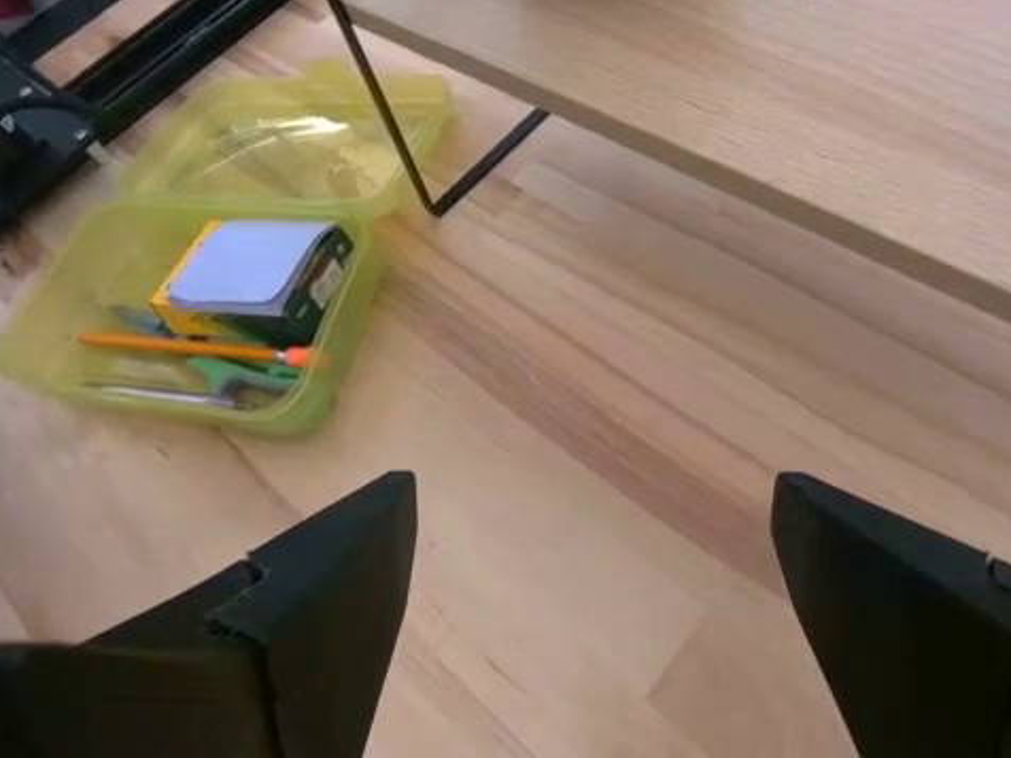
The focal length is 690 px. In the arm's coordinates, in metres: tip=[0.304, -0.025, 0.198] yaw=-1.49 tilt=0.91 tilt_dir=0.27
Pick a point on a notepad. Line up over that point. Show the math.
Notepad: pixel (255, 264)
Where the gripper would land: (682, 673)
Gap right in the image: about -0.212 m
Gap up in the image: about 0.214 m
Image right, in the arm's axes = (cos(yaw), sin(yaw)) = (cos(-1.49), sin(-1.49)) = (0.081, -0.997)
Image up, in the arm's axes = (-sin(yaw), cos(yaw)) = (0.997, 0.081)
Move = gap right * image right + gap up * image up = -0.212 * (0.081, -0.997) + 0.214 * (0.997, 0.081) = (0.196, 0.229) m
New position = tip + move = (0.304, -0.025) + (0.196, 0.229) = (0.500, 0.204) m
Distance to move = sqrt(0.196^2 + 0.229^2) = 0.301 m
Lined up before the move (within 0.02 m)? 0.301 >= 0.02, so no
